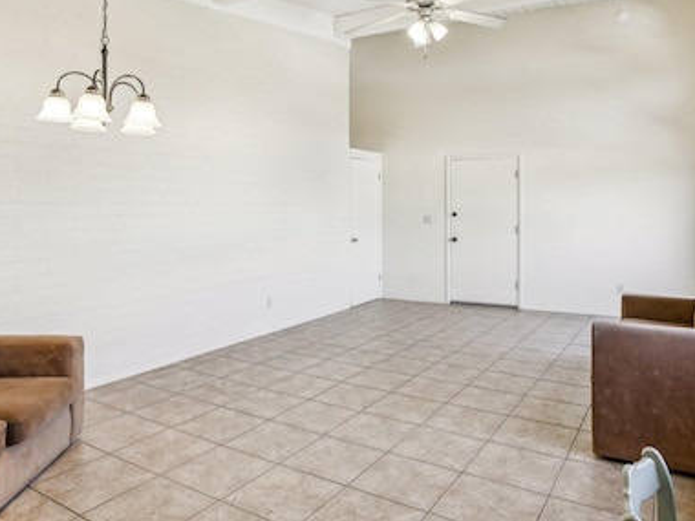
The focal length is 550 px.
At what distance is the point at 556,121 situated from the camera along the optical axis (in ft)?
21.4

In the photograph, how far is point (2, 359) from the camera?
3.21 metres

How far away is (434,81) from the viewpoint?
23.7 ft

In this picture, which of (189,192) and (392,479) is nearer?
(392,479)

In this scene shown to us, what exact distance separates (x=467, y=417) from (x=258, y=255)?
280cm

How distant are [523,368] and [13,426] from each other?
3.65m

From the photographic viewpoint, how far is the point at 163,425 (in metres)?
3.62

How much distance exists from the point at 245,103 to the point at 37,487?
3699 millimetres

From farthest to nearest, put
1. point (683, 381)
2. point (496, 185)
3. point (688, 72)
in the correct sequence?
point (496, 185)
point (688, 72)
point (683, 381)

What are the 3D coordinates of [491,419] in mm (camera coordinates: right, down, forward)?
(921, 1006, 3669)

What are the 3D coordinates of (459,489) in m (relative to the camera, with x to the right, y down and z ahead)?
(0.55, 1.11, 2.84)

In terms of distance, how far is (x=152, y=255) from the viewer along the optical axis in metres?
4.64

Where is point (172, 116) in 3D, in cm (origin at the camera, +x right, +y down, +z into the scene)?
(-151, -126, 467)

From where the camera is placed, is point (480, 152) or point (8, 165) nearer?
point (8, 165)

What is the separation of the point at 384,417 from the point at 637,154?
4.47m

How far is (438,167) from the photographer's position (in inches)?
290

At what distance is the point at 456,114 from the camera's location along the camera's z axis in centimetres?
714

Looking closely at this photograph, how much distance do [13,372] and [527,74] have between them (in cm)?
608

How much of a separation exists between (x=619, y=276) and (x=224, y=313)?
4457mm

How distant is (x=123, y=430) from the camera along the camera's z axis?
140 inches

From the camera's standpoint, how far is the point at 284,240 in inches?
235

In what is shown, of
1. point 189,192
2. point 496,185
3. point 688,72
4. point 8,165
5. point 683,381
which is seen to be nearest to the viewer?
point 683,381
